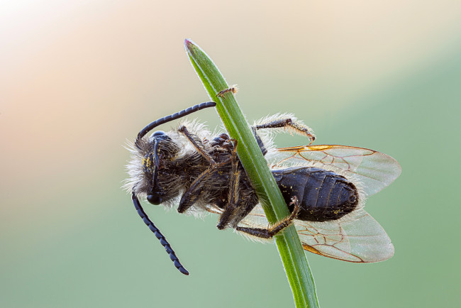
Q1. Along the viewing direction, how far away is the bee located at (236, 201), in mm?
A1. roughly 27 mm

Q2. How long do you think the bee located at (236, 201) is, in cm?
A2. roughly 1.1 cm

